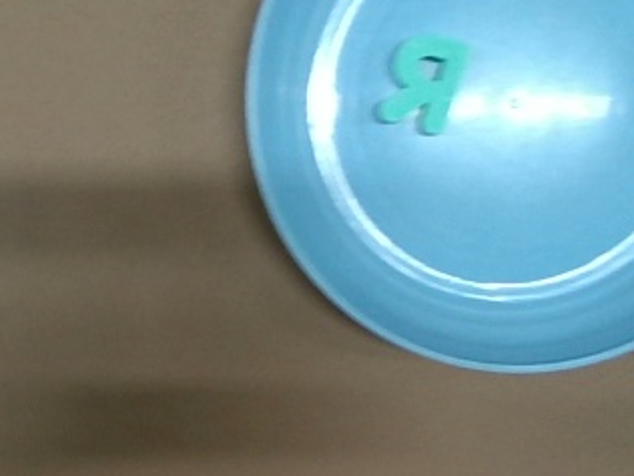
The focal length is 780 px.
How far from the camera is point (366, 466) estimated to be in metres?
0.319

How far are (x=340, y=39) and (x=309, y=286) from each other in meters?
0.094

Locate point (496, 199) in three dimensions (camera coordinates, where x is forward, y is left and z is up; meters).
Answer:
(0.303, -0.067, 0.014)

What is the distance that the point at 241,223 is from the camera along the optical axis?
0.309 metres

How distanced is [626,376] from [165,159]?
202 millimetres

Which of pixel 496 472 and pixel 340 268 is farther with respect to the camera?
pixel 496 472

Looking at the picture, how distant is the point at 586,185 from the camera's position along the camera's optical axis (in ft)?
0.991

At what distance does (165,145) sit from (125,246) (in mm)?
43

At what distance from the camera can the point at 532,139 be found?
0.301 meters

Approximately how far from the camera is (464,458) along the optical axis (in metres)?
0.318

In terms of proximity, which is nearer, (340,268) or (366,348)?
(340,268)

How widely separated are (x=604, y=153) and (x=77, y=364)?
0.732 ft

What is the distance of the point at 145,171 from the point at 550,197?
0.512ft

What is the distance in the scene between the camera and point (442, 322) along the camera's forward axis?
29.8 centimetres

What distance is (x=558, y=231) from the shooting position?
303 millimetres

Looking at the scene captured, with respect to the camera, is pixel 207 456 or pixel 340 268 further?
pixel 207 456

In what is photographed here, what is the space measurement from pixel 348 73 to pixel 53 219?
0.130 meters

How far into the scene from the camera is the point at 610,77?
29.8cm

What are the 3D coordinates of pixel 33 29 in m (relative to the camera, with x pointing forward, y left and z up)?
(0.300, 0.111, 0.081)

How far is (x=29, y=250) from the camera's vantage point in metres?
0.309

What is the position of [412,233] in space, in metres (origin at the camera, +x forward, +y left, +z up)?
(0.303, -0.036, 0.001)
